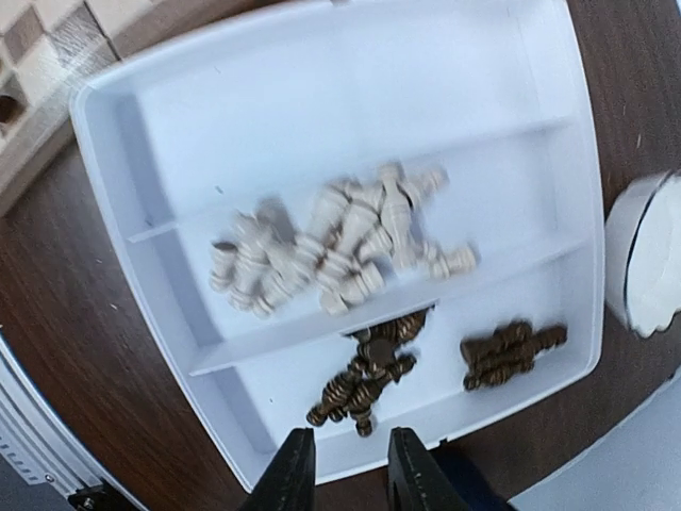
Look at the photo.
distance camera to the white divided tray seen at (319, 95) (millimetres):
183
